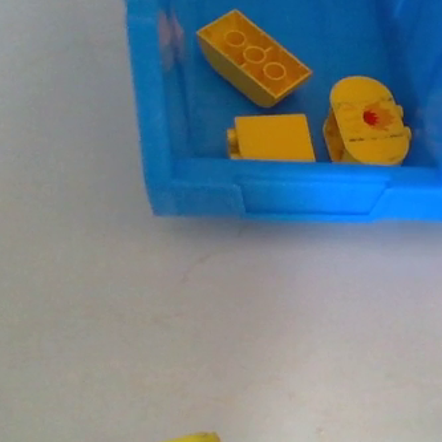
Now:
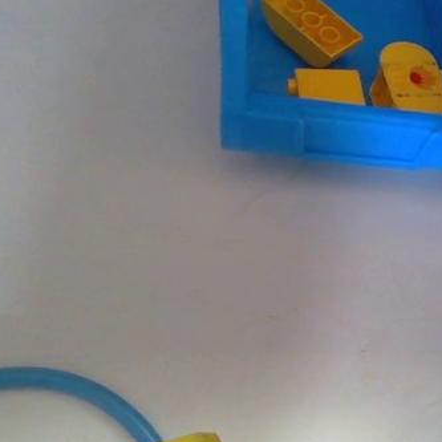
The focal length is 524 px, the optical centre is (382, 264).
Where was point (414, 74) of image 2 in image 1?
[369, 114]
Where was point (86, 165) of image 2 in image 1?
[4, 239]
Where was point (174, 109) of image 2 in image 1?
[104, 166]
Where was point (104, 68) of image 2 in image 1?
[23, 123]
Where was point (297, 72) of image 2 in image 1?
[237, 120]
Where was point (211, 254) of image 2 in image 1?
[149, 332]
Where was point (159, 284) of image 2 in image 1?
[90, 373]
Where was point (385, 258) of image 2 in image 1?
[343, 320]
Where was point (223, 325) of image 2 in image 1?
[163, 415]
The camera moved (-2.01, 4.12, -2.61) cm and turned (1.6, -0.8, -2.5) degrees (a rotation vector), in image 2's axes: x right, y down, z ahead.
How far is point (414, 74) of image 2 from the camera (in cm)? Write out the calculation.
Match in image 1: (369, 114)
Lens distortion: small
Without the rotation = (369, 114) rotated by (-1.6, 0.8, 2.5) degrees = (383, 129)
Shift in y = 129 − 74 = 55 px
Pixels from centre = 129 − 264 = -135 px
Depth = (focal length × move down − pixels from centre × move ahead) / shift = (524 × 4.12 − (-135) × (-2.61)) / 55 = (2158.88 − 352.35) / 55 = 1806.53 / 55 = 32.8 cm
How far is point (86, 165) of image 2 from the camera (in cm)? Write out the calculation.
Match in image 1: (4, 239)
Lens distortion: too large to triangulate
Estimated depth ≈ 28.4 cm
